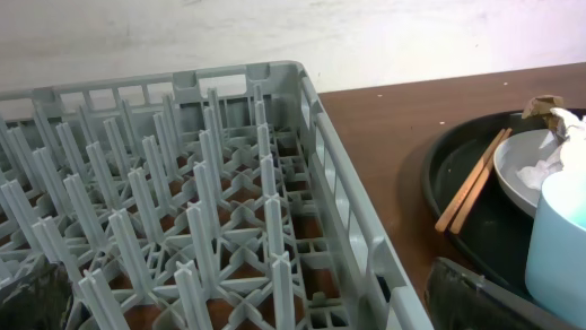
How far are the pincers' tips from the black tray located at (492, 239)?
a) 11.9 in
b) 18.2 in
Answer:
a
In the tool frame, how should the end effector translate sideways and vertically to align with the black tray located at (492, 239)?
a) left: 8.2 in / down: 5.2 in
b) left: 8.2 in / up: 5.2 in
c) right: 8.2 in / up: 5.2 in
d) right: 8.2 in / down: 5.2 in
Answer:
d
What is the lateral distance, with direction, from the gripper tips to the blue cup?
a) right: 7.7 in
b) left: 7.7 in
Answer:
a
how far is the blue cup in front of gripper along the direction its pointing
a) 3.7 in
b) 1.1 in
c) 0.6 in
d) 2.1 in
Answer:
a
